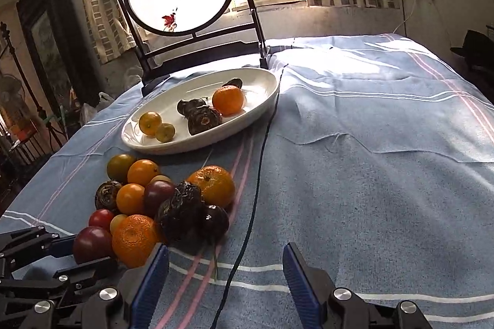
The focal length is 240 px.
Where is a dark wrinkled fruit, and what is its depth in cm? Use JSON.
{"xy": [204, 118], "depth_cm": 27.6}
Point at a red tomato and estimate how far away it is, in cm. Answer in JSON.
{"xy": [101, 217], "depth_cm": 21.3}
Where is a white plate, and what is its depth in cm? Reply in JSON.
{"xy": [258, 83], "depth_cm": 37.3}
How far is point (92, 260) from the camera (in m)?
0.173
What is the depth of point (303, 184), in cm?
19.8
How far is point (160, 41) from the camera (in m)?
1.250
